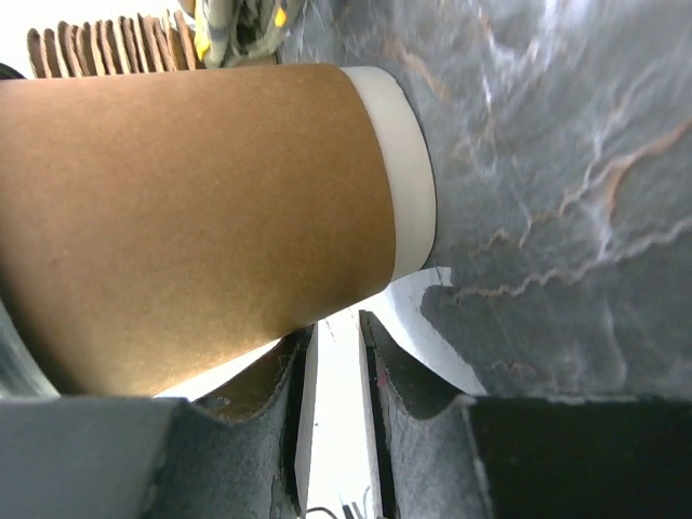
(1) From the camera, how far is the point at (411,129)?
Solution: 9.9cm
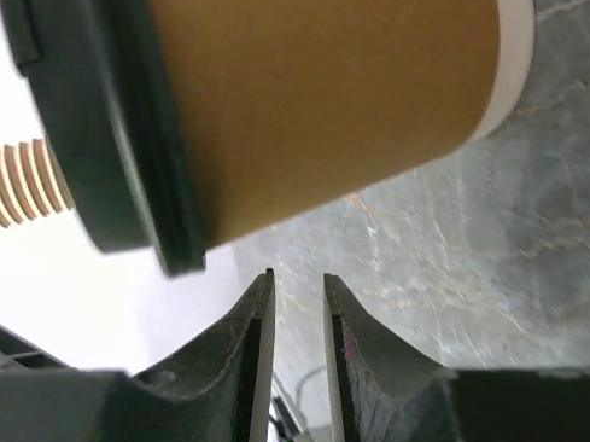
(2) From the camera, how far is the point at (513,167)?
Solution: 12.5cm
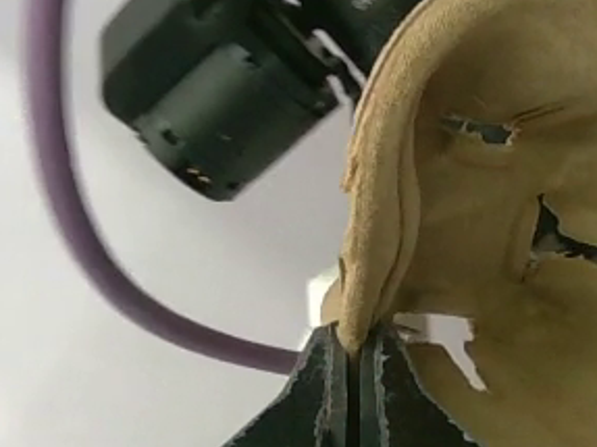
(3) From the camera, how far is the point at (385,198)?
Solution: 12.7cm
